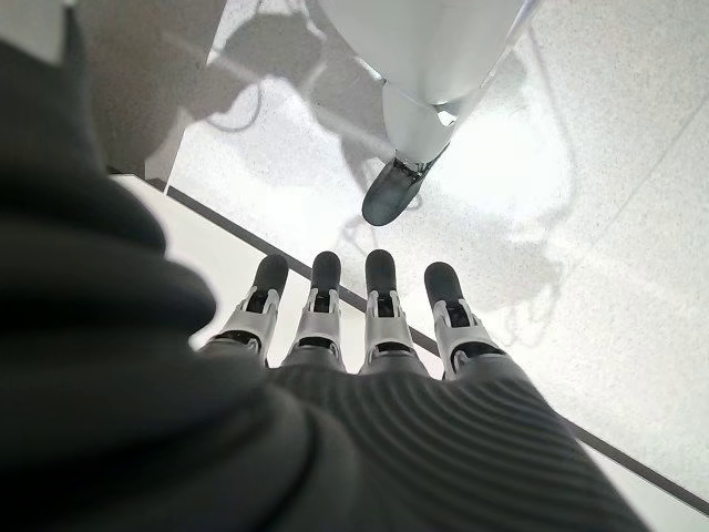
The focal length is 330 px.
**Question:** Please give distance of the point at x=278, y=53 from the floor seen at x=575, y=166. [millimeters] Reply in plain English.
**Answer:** In the real scene, the point at x=278, y=53 and the floor seen at x=575, y=166 are separated by 459 mm, point to point.

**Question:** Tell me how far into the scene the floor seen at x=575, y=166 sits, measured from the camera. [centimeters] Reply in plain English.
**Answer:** Seen from the camera, the floor seen at x=575, y=166 lies at a depth of 45.4 cm.

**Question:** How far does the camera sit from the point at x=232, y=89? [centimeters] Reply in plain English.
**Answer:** The point at x=232, y=89 lies at roughly 53.6 cm from the camera.

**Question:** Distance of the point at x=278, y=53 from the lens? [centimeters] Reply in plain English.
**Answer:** Relative to the camera, the point at x=278, y=53 sits at a depth of 50.6 cm.

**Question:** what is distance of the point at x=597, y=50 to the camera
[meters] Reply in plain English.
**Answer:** The distance between the lens and the point at x=597, y=50 is 0.416 m.

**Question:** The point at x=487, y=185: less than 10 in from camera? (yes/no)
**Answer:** No.

